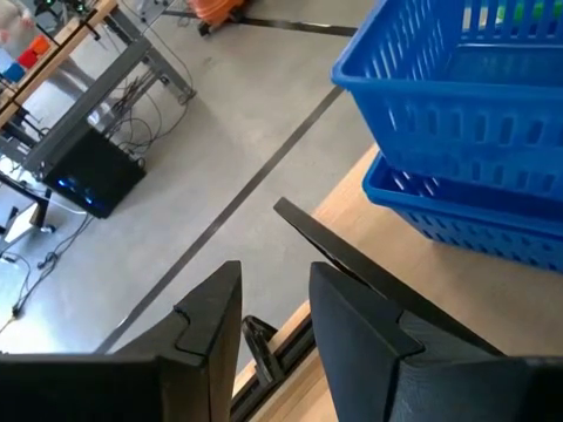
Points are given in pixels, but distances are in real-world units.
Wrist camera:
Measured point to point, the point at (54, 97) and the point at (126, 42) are 775 mm apart.
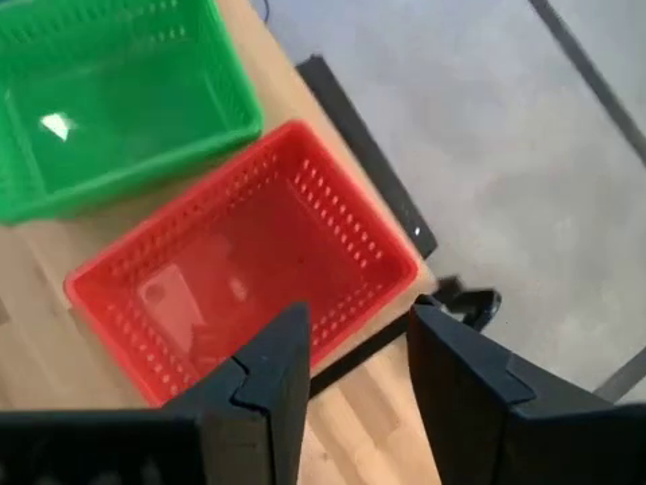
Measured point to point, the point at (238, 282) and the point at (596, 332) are 1514 mm apart.
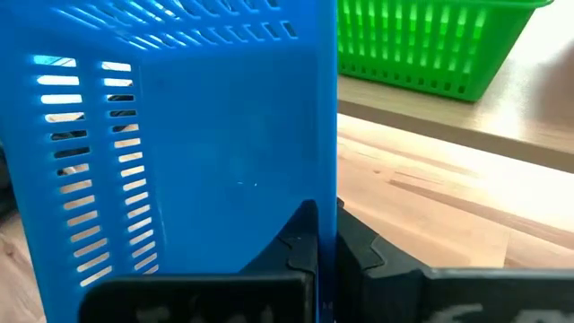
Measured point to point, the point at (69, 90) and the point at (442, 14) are 173 mm apart.
